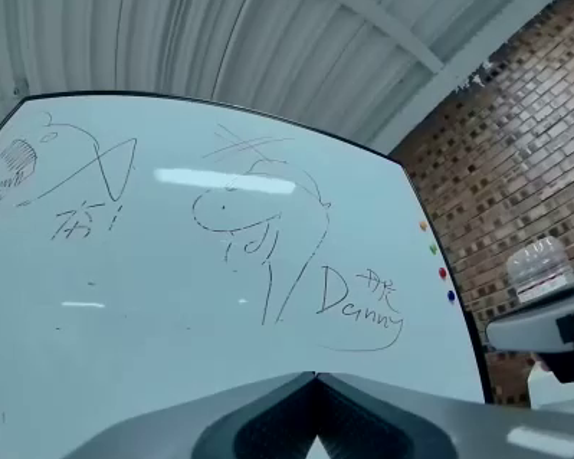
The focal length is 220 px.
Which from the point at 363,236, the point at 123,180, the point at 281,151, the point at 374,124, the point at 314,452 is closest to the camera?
the point at 314,452

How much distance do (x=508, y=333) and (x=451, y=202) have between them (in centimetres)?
129.7

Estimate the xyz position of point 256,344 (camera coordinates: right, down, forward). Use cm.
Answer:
(-4.2, 14.7, 25.6)

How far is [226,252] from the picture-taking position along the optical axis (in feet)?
1.03

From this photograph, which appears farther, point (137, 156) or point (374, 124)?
point (374, 124)

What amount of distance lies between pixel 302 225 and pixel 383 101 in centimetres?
185.1

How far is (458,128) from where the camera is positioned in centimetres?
108.5

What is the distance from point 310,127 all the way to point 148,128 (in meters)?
0.40

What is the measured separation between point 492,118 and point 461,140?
0.759 feet

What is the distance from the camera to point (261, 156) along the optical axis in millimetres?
456

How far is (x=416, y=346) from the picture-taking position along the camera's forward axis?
337 millimetres

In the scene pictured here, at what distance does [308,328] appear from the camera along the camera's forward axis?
29.1cm

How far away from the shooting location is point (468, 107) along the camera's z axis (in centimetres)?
101.9

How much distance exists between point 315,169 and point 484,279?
3.553 ft

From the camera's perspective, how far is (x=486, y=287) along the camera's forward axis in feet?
2.71

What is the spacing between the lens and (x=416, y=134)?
4.529 feet

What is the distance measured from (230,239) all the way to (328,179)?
28.2 cm

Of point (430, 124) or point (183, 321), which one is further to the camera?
point (430, 124)

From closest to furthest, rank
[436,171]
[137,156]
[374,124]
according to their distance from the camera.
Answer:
[137,156], [436,171], [374,124]

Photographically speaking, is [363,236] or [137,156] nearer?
[137,156]

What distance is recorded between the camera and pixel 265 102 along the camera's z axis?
5.394ft

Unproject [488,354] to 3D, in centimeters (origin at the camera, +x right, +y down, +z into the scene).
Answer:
(103.8, 61.3, 72.3)

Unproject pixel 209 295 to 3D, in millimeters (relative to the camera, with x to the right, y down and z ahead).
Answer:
(-104, 84, 271)
